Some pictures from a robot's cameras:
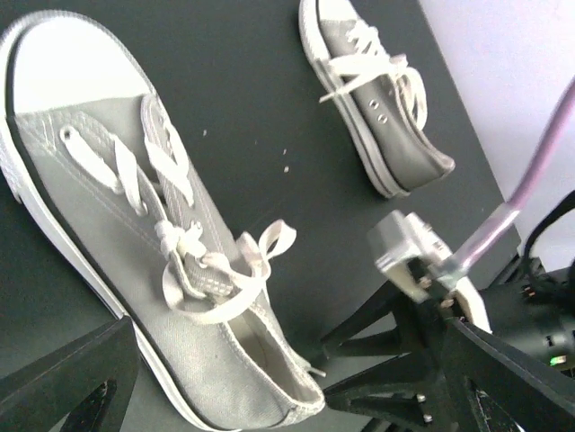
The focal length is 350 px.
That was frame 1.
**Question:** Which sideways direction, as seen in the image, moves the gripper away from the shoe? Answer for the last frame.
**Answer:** left

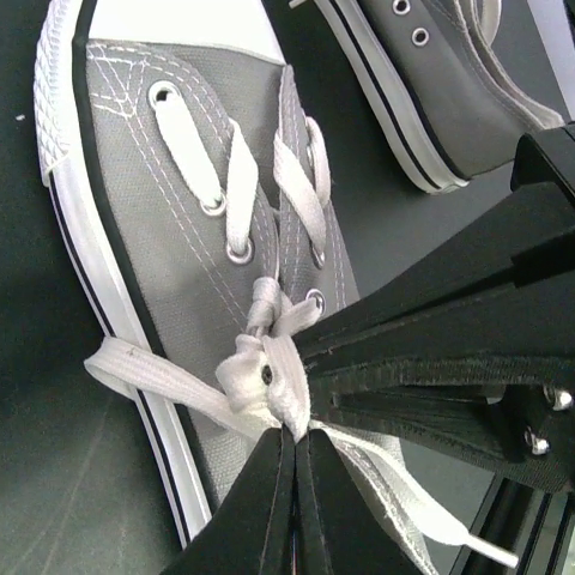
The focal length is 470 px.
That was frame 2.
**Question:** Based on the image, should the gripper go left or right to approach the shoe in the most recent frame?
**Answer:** right

